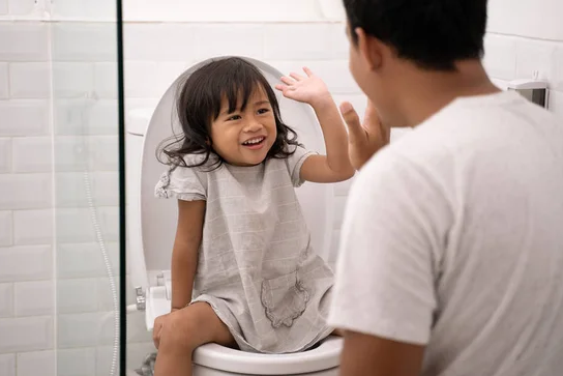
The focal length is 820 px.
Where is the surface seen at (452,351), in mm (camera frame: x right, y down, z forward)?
(183, 175, 881)

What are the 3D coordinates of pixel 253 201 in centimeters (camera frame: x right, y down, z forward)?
(-6, 3, 172)

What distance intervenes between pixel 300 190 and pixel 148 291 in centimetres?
41

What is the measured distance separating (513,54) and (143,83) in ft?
2.98

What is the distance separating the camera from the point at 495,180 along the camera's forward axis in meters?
0.81

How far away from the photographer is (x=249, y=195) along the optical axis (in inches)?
68.2

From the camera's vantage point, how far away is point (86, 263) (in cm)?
126

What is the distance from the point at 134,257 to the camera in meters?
1.87

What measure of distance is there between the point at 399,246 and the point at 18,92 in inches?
58.6

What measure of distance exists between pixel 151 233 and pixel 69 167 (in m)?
0.42

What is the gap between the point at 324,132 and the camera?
171cm

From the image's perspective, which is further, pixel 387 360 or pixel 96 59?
pixel 96 59

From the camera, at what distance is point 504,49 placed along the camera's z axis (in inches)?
72.4

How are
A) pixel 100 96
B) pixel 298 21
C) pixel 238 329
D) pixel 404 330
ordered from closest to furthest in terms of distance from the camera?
1. pixel 404 330
2. pixel 100 96
3. pixel 238 329
4. pixel 298 21

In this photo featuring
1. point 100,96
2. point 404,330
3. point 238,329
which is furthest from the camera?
point 238,329

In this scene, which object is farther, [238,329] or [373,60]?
[238,329]

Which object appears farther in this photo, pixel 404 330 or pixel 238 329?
pixel 238 329

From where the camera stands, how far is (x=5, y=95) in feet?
6.64

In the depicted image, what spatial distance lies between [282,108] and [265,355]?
583 millimetres

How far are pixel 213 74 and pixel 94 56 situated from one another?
67cm

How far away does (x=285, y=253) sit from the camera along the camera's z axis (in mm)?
1738

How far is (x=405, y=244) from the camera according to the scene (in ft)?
2.58

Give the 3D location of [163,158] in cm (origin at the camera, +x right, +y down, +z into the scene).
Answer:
(-25, -6, 176)
